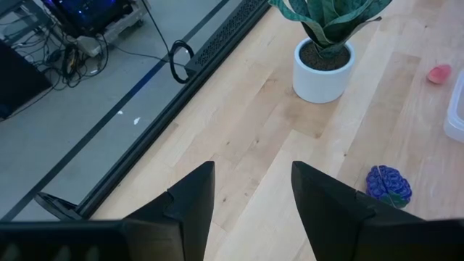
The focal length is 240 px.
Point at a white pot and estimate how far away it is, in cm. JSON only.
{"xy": [320, 85], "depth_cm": 38.0}
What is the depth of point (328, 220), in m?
0.074
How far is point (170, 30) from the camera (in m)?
2.145
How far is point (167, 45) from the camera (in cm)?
206.9
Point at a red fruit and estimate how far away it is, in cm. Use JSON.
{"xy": [440, 72], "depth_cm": 38.8}
